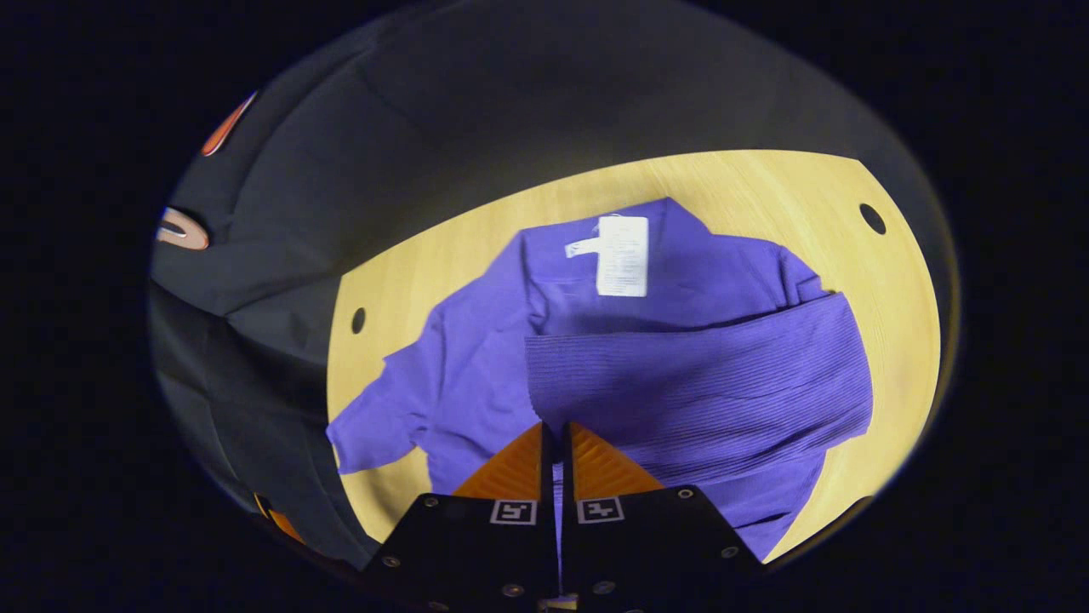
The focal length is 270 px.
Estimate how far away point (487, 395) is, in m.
0.26
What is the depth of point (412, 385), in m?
0.31
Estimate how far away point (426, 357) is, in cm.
32.1
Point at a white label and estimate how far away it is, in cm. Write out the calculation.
Pixel: (621, 255)
Endpoints: (599, 255), (647, 257)
Size in the image = √((647 - 599)² + (257 - 255)²) = 48 px
True size ≈ 4.6 cm
Distance from the camera = focal length × true size / size in the image = 270 × 4.6 / 48 = 25.9 cm
